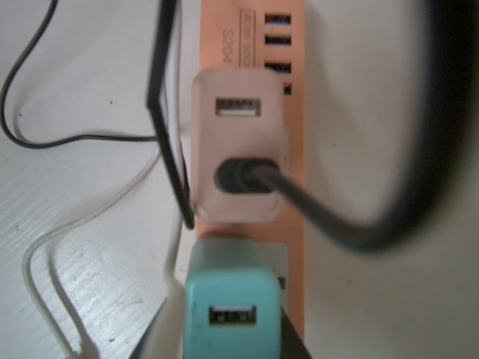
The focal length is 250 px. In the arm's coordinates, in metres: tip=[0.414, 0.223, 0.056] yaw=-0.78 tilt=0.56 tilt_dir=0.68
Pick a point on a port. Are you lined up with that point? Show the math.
Port: at (240, 315)
Spot straight below the gripper: (216, 314)
Gap right in the image ≈ 0.004 m
Gap up in the image ≈ 0.011 m
Image right, in the arm's axes = (cos(yaw), sin(yaw)) = (cos(-0.78), sin(-0.78)) = (0.711, -0.703)
Image up, in the arm's axes = (-sin(yaw), cos(yaw)) = (0.703, 0.711)
Move = gap right × image right + gap up × image up = 0.004 × (0.711, -0.703) + 0.011 × (0.703, 0.711) = (0.011, 0.005) m
Target = tip + move = (0.414, 0.223) + (0.011, 0.005) = (0.425, 0.228) m
Length of the move = √(0.011² + 0.005²) = 0.012 m
Lined up (within 0.02 m)? 0.012 < 0.02, so yes
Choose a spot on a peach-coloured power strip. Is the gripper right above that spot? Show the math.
Peach-coloured power strip: at (252, 16)
Spot straight below the gripper: (216, 314)
Gap right in the image ≈ 0.017 m
Gap up in the image ≈ 0.119 m
Image right, in the arm's axes = (cos(yaw), sin(yaw)) = (cos(-0.78), sin(-0.78)) = (0.711, -0.703)
Image up, in the arm's axes = (-sin(yaw), cos(yaw)) = (0.703, 0.711)
Move = gap right × image right + gap up × image up = 0.017 × (0.711, -0.703) + 0.119 × (0.703, 0.711) = (0.096, 0.073) m
Target = tip + move = (0.414, 0.223) + (0.096, 0.073) = (0.510, 0.296) m
Length of the move = √(0.096² + 0.073²) = 0.121 m
Lined up (within 0.02 m)? 0.121 ≥ 0.02, so no
